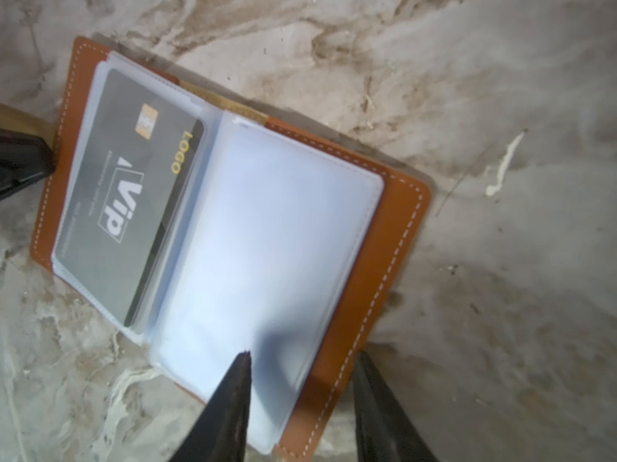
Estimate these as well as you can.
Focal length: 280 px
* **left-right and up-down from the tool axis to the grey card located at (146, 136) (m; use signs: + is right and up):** [-0.06, 0.06]
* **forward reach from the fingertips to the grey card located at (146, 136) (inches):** 2
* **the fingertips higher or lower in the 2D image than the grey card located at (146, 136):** lower
